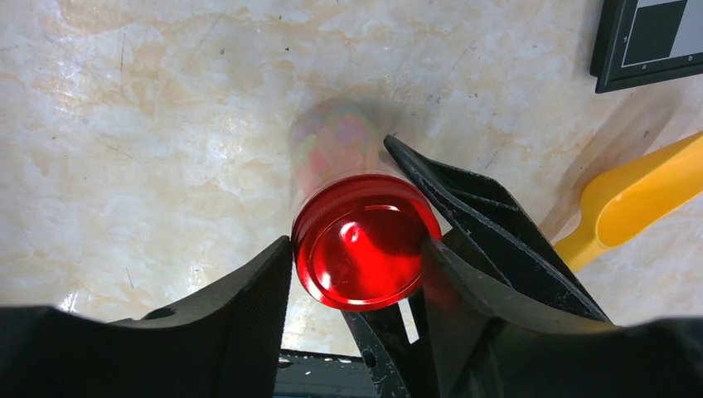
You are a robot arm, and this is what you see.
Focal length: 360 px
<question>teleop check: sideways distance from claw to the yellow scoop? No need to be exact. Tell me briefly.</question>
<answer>Close to 9 in to the right.</answer>
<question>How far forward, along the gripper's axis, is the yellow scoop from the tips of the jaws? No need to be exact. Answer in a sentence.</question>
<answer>The yellow scoop is 4 in ahead.</answer>
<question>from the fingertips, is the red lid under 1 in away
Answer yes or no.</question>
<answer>yes</answer>
